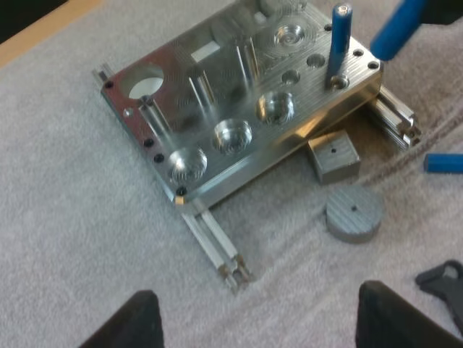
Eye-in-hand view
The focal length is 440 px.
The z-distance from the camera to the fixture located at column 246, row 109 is 43.6 cm.
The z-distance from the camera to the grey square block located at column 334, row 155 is 42.8 cm.
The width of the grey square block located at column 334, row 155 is 4.3 cm.
